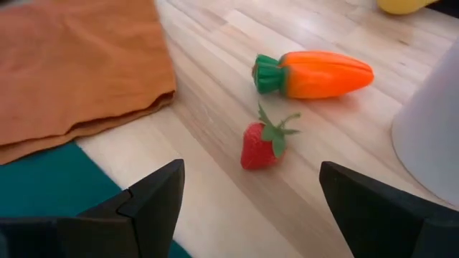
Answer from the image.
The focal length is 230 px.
The sideways direction that takes the gripper away from the orange carrot at (315, 74) is left.
The vertical direction in the picture that takes the red strawberry at (262, 143) to the orange carrot at (315, 74) is up.
Direction to move the gripper sideways, away from the red strawberry at (262, 143): left.
